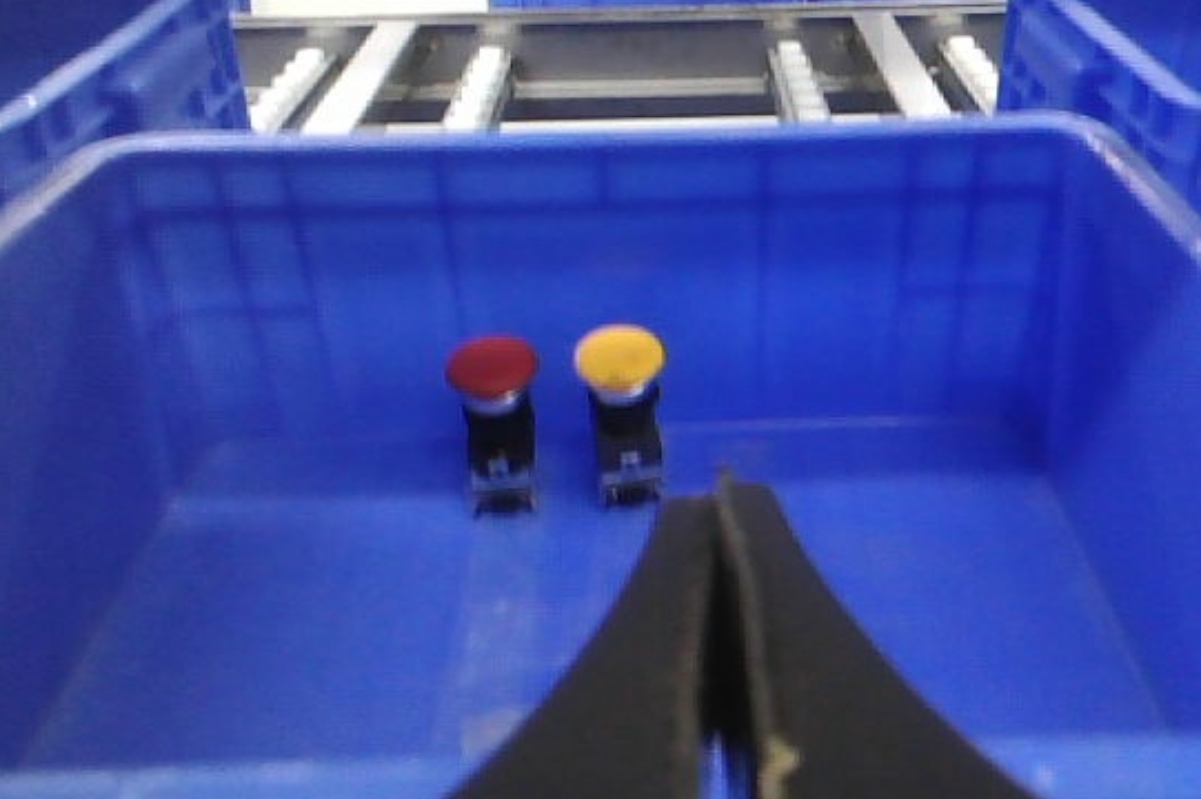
> In this image, is the yellow button near <618, 356> narrower than 20 millimetres?
No
> Would a ruler show the red button near <489, 367> as wider than 20 millimetres?
Yes
> What depth does the camera see the blue box near <114, 45> at?
Roughly 584 millimetres
